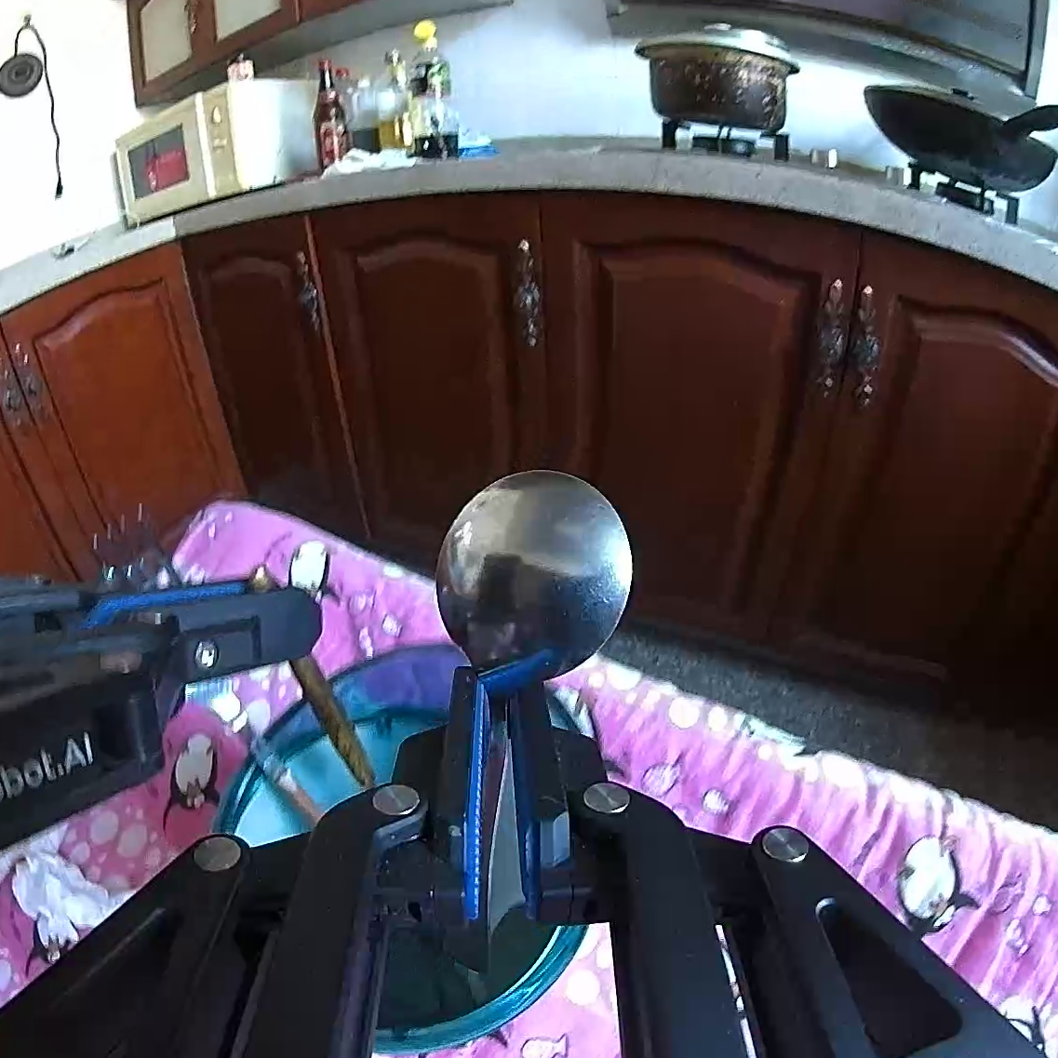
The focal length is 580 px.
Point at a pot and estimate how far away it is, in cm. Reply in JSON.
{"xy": [716, 80], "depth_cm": 54.6}
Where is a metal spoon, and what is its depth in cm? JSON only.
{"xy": [535, 574], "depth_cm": 10.6}
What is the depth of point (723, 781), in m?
0.220
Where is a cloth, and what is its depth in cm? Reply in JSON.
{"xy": [851, 811], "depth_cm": 19.1}
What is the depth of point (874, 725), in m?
0.785
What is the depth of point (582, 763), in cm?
9.1
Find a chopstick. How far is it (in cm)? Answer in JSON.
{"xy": [330, 714], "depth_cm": 15.1}
